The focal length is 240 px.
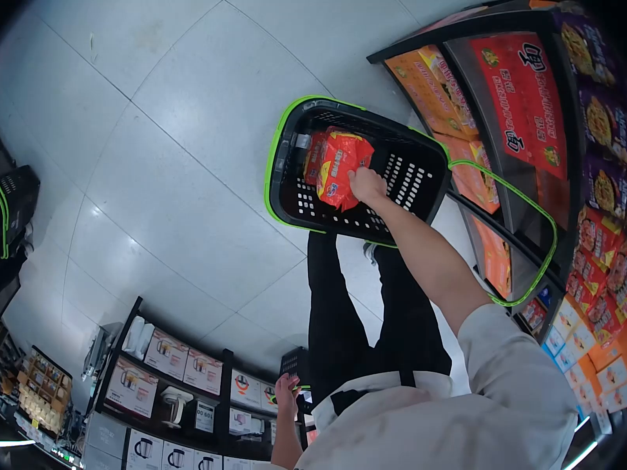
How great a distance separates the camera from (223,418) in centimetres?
121.6

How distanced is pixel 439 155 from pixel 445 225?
0.781 metres

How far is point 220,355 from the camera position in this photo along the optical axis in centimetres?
168.6

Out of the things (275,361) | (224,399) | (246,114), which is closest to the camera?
(246,114)

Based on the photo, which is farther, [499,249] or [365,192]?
[499,249]

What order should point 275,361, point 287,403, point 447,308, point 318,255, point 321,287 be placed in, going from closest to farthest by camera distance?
point 447,308, point 287,403, point 321,287, point 318,255, point 275,361

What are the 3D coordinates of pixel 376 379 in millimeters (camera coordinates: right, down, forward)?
(140, 311, 442)

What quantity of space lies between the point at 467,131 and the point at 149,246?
1595 mm

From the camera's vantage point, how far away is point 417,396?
351 millimetres

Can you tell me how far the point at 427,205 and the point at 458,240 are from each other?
2.584ft

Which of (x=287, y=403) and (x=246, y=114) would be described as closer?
(x=287, y=403)

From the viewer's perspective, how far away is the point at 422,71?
22.28 inches

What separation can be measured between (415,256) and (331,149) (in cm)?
38.7

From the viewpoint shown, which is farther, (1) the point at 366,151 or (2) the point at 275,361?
(2) the point at 275,361

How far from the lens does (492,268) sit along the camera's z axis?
4.287 feet

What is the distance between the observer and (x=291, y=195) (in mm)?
812

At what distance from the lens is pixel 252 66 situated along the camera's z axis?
0.796 m

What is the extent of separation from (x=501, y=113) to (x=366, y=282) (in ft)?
3.777

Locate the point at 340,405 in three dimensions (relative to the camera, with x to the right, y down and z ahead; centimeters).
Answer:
(6.2, 36.6, 42.2)

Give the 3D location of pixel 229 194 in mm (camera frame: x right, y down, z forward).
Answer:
(-392, -192, 1067)

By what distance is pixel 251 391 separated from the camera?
1620 mm

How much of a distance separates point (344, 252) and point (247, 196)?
29.61 inches

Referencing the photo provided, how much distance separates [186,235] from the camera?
1133mm
